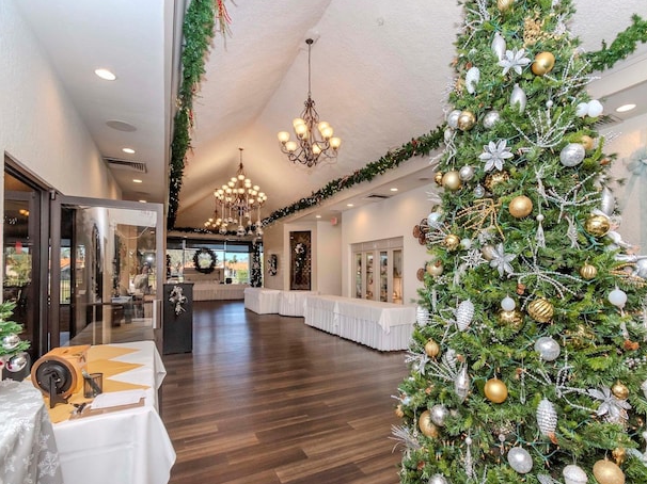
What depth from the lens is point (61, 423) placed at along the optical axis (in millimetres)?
1315

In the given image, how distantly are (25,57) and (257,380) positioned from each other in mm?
3797

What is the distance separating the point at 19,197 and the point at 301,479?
10.7 ft

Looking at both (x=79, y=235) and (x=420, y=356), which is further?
(x=79, y=235)

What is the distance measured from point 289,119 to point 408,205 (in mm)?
3068

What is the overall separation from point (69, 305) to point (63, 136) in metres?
1.67

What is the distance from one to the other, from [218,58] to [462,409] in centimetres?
415

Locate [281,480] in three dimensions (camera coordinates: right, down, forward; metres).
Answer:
(-0.29, 1.64, 2.23)

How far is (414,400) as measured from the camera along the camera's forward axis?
173 centimetres

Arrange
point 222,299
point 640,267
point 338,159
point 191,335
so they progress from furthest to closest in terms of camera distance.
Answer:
point 222,299
point 338,159
point 191,335
point 640,267

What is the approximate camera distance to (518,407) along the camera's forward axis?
1353 mm

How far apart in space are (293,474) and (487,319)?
1.80 metres

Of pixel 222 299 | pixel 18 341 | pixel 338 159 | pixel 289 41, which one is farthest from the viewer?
pixel 222 299

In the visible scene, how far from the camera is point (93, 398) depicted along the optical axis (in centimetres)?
158

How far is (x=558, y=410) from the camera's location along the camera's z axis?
4.28 feet

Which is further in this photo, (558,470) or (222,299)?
(222,299)

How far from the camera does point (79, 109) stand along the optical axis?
3339mm

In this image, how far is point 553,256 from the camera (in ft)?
4.40

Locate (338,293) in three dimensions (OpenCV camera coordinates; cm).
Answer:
(52, 173, 1082)

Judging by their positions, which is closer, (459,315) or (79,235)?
(459,315)

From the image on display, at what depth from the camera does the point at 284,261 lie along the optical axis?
11395 millimetres

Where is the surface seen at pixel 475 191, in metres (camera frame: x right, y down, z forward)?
(0.76, -0.25, 1.62)

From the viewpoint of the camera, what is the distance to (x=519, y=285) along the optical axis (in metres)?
1.40
